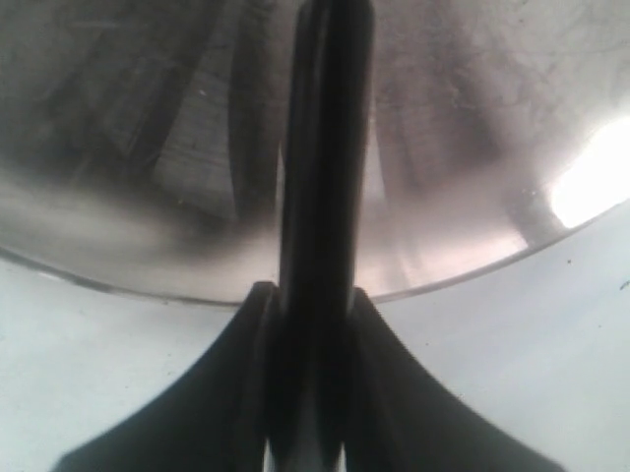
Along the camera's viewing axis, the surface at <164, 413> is 3 inches out.
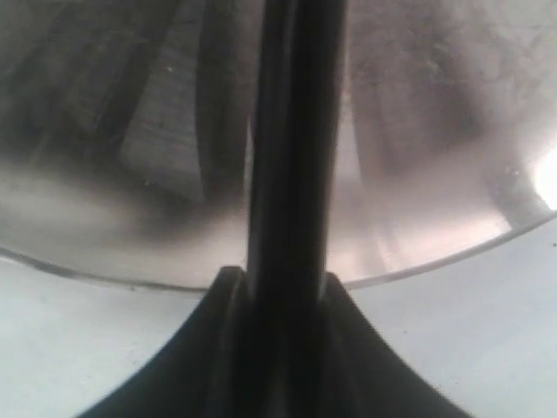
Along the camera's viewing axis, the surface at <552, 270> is 7 inches out.
